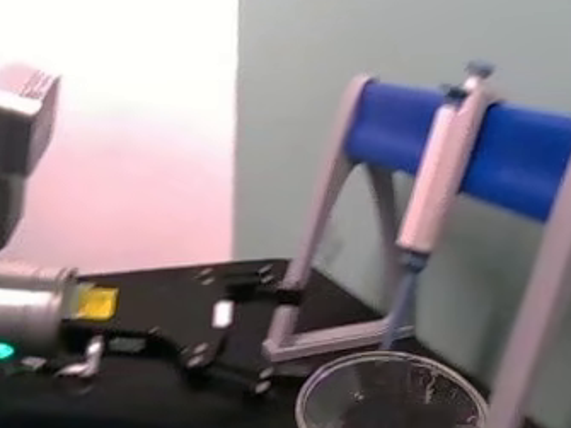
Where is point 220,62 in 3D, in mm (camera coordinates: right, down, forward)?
(-102, -245, 1113)

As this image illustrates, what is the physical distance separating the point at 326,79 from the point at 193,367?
0.545 meters

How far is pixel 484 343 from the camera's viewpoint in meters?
0.617

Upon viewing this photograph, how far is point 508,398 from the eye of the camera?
395 millimetres

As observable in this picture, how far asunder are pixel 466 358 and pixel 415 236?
0.236 m

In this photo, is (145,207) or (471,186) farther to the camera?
(145,207)

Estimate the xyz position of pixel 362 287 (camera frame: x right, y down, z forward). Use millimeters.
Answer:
(95, 90, 820)

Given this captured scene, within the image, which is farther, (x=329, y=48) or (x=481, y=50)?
(x=329, y=48)

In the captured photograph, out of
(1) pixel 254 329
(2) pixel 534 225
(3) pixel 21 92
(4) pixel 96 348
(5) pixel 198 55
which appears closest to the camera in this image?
(3) pixel 21 92

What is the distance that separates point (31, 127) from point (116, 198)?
2.661 feet

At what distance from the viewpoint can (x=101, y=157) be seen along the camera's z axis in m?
1.097

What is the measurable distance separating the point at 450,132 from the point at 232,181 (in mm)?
755

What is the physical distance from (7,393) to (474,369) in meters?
0.415

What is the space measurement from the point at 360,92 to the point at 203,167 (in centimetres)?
58.6

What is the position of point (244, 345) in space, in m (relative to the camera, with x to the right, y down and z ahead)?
(-0.040, 0.134, 0.687)

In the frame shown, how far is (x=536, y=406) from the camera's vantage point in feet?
1.816

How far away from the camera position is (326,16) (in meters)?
0.853

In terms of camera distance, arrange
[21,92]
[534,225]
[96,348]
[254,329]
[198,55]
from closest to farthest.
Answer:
[21,92]
[96,348]
[534,225]
[254,329]
[198,55]

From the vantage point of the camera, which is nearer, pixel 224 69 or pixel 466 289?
pixel 466 289

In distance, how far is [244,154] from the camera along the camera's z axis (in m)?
1.129

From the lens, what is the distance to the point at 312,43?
88.9cm

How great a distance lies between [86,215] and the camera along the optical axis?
111.6cm

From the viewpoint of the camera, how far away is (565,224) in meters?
0.379
